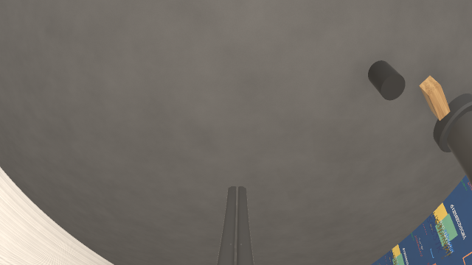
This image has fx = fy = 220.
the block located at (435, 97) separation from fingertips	22 centimetres
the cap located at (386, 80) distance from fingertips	15 centimetres
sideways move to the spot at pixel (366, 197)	right 21 centimetres
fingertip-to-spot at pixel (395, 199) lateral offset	right 29 centimetres
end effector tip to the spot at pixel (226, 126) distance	10 centimetres
